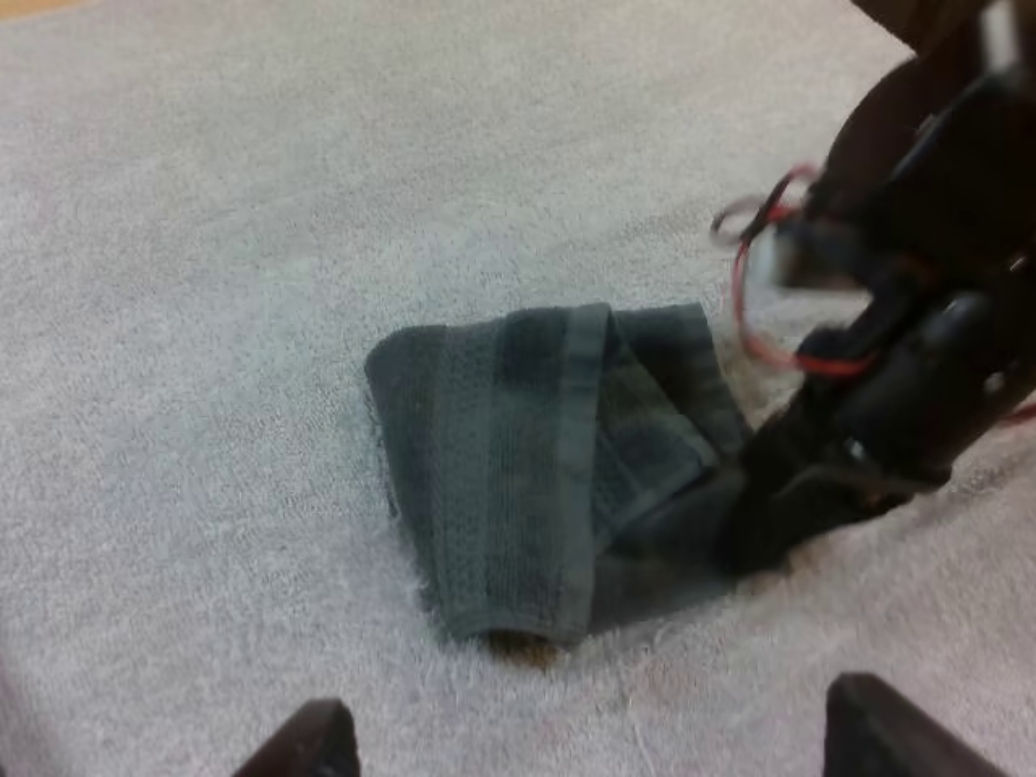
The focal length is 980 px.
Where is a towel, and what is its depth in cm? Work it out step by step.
Position in the image: (562, 444)
Opposite edges: (539, 310), (600, 626)
Size in pixels = sqrt((600 - 539)**2 + (626 - 310)**2) = 322 px
Actual size ~ 13.5 cm
Distance from the camera = focal length * actual size / size in pixels = 980 * 13.5 / 322 = 41.1 cm
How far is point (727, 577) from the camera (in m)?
0.384
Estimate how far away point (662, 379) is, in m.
0.422
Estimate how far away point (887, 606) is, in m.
0.397
